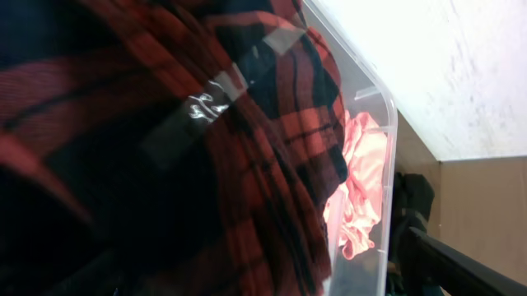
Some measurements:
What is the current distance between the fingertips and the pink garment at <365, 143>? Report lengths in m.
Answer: 0.337 meters
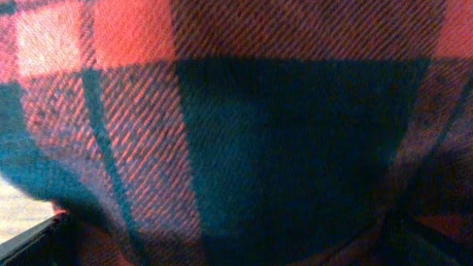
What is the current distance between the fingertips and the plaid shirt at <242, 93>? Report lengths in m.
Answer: 0.051 meters
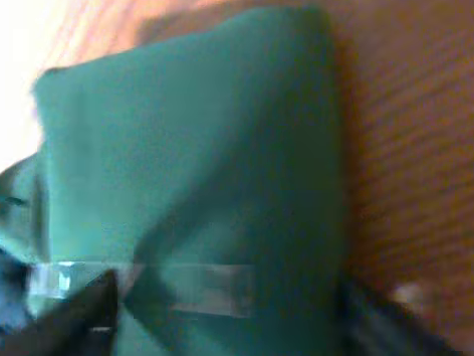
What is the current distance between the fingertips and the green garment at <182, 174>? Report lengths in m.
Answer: 0.038 meters
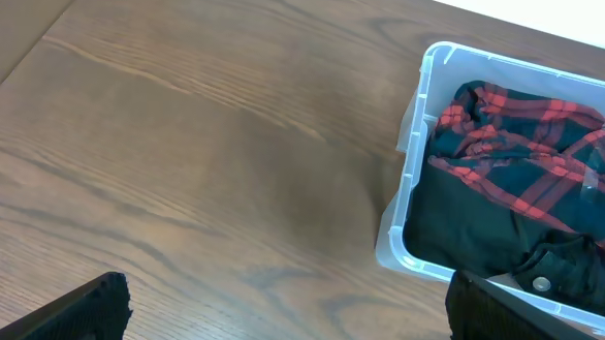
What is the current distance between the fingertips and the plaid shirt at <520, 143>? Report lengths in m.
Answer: 0.415 meters
